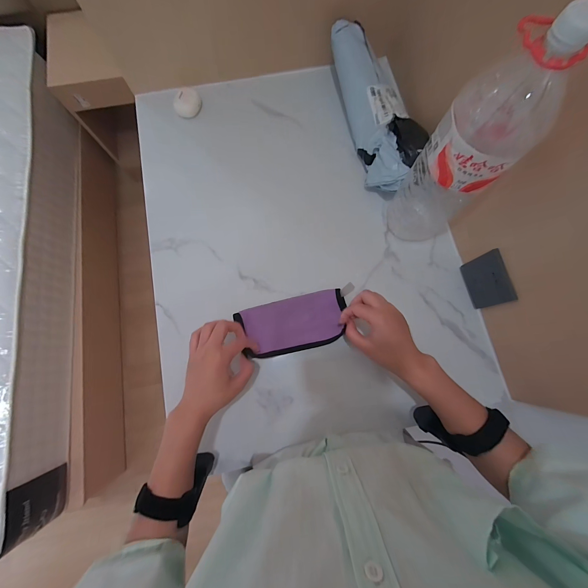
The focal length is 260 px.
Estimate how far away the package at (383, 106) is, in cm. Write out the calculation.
Edge pixels: (343, 19), (394, 192)
Real size ≈ 35.9 cm
Apparent size = √((394 − 343)² + (192 − 19)²) = 180 px
Depth = focal length × real size ÷ apparent size = 260 × 35.9 ÷ 180 = 51.9 cm
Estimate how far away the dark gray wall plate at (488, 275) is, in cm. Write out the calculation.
Edge pixels: (477, 257), (497, 305)
Real size ≈ 9.1 cm
Apparent size = √((497 − 477)² + (305 − 257)²) = 52 px
Depth = focal length × real size ÷ apparent size = 260 × 9.1 ÷ 52 = 45.5 cm
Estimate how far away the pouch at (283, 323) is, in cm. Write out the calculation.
Edge pixels: (235, 321), (343, 296)
Real size ≈ 19.6 cm
Apparent size = √((343 − 235)² + (321 − 296)²) = 111 px
Depth = focal length × real size ÷ apparent size = 260 × 19.6 ÷ 111 = 45.9 cm
